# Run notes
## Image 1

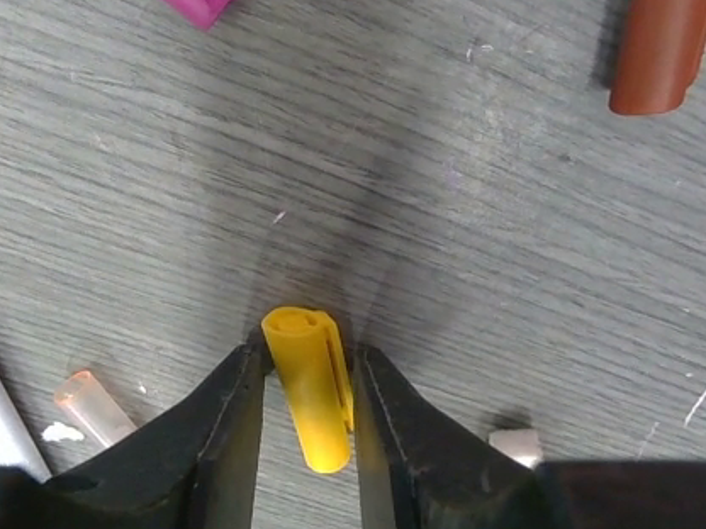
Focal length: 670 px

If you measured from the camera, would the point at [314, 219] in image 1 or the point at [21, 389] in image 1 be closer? the point at [314, 219] in image 1
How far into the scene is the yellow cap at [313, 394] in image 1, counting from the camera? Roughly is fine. 14cm
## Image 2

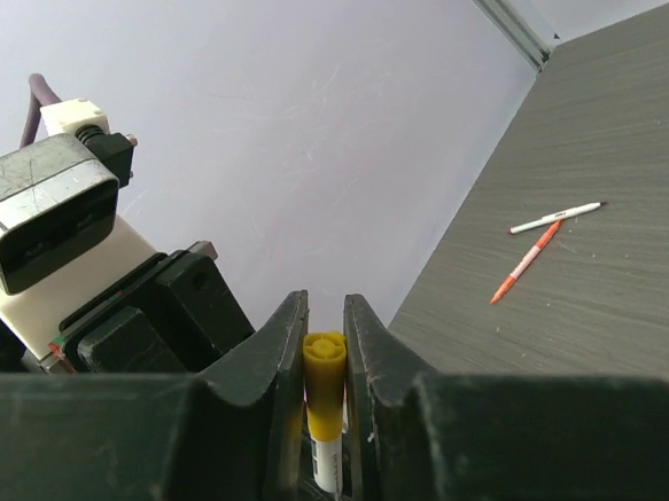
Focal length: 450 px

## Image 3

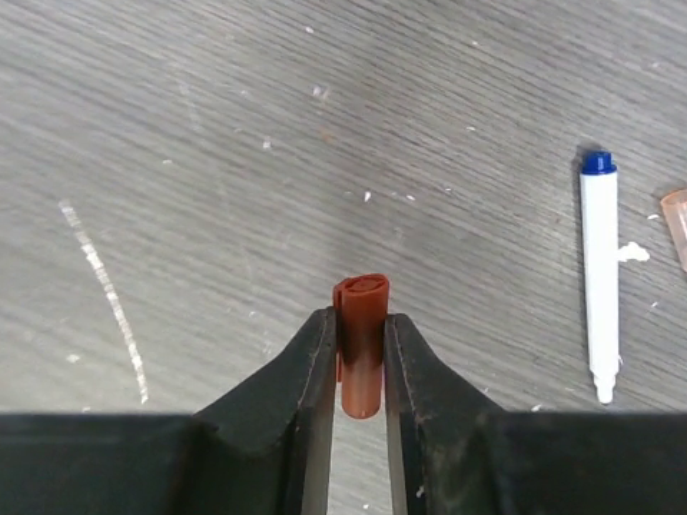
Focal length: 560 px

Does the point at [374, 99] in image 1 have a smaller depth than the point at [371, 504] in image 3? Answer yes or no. yes
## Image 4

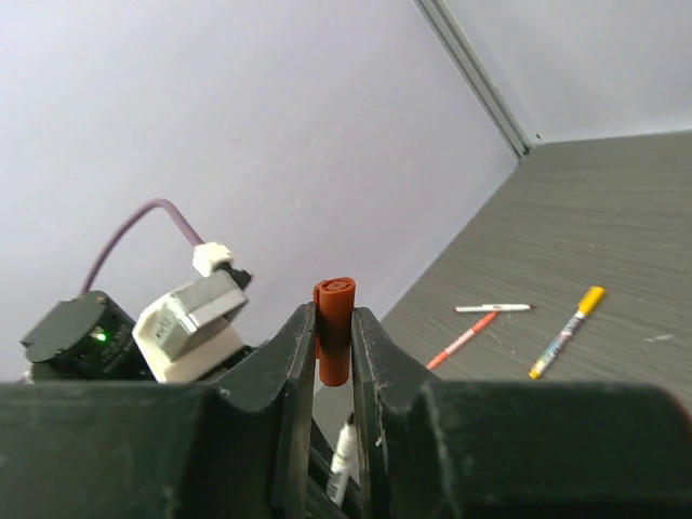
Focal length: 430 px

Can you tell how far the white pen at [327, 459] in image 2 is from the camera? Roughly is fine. 14cm
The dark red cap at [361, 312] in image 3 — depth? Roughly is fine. 14cm
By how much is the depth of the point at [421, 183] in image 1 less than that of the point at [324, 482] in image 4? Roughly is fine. 12cm
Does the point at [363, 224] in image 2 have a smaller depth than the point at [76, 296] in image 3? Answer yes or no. no
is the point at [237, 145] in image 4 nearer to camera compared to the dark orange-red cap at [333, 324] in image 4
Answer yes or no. no
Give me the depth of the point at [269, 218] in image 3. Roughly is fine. 18cm
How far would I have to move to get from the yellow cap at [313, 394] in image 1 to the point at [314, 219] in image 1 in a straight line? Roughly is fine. 4cm
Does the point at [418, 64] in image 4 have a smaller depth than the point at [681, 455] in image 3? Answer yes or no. no
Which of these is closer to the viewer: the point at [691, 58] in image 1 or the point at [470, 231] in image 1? the point at [691, 58] in image 1
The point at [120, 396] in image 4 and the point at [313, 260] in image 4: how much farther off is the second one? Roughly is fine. 77cm
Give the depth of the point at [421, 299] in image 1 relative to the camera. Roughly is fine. 14cm
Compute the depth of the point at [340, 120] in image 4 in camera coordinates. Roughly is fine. 77cm
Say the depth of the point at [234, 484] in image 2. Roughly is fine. 5cm
